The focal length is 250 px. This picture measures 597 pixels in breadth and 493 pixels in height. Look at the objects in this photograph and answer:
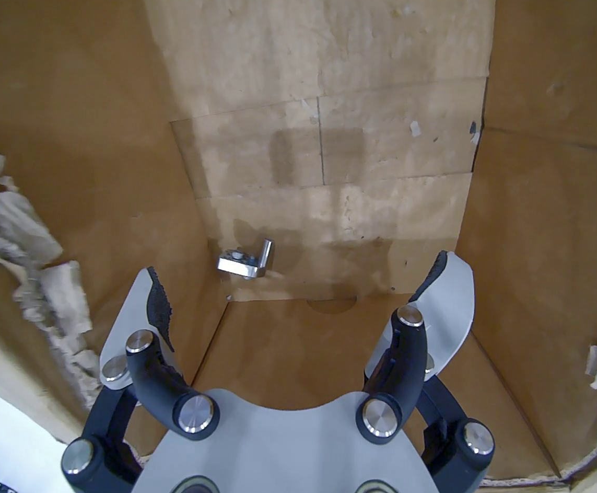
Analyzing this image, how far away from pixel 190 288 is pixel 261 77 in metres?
0.159

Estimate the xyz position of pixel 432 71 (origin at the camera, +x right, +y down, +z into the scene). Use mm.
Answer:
(85, -112, 151)

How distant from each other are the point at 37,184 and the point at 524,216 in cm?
23.3

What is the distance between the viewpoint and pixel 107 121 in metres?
0.125

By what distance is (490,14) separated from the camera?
13.2 cm

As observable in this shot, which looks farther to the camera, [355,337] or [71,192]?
[355,337]

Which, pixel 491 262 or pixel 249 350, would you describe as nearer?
pixel 491 262

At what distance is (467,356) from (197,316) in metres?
0.204

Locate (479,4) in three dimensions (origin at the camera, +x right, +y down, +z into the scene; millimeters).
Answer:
(107, -144, 130)

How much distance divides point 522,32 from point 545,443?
224mm

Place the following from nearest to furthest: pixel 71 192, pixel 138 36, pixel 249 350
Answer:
1. pixel 71 192
2. pixel 138 36
3. pixel 249 350

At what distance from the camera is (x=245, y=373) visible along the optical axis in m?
0.185

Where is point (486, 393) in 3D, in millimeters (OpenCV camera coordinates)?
(117, 93, 148)

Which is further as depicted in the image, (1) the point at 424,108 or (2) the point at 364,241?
(2) the point at 364,241

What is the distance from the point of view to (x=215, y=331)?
225 millimetres

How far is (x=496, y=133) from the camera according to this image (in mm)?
151

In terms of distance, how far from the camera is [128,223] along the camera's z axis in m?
0.136

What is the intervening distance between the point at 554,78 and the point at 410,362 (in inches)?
6.06

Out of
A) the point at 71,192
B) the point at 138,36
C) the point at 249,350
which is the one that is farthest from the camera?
the point at 249,350

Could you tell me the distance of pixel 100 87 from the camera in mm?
120

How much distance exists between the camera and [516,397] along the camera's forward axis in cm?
14.0

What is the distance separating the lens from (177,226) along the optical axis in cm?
18.2

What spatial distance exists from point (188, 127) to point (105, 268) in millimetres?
117
